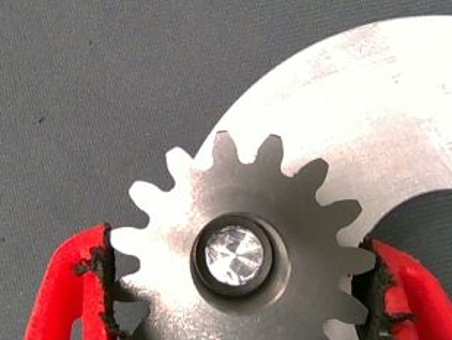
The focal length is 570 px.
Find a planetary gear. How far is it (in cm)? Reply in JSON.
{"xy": [242, 265], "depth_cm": 8.6}
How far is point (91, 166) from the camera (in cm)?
13.9
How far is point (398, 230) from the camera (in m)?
0.13
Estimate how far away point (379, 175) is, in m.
0.13
